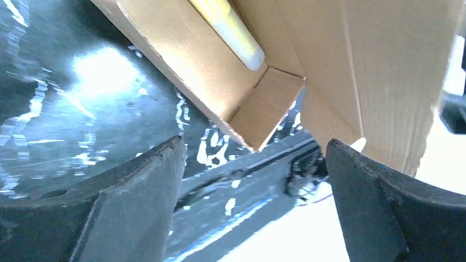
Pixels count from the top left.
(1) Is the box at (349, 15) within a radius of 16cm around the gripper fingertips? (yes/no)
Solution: Yes.
